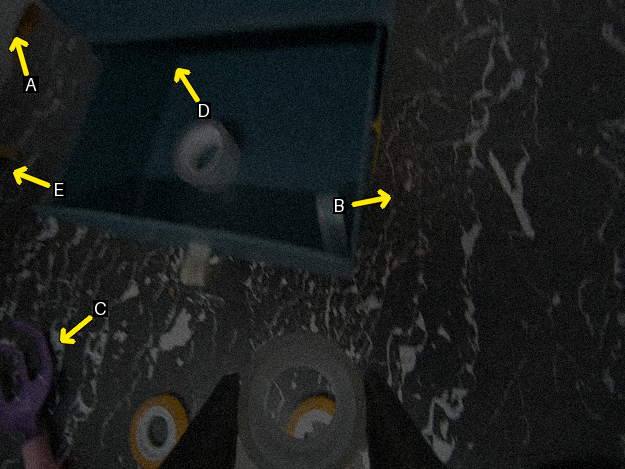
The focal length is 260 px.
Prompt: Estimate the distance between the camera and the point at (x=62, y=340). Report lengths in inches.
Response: about 10.9 in

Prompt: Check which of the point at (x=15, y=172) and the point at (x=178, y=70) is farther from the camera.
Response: the point at (x=15, y=172)

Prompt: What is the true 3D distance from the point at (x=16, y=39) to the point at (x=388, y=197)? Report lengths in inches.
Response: about 30.3 in

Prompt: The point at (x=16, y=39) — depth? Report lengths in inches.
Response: about 19.4 in

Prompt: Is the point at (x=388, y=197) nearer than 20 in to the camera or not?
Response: yes

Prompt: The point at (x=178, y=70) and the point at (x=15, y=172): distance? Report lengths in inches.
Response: about 13.5 in

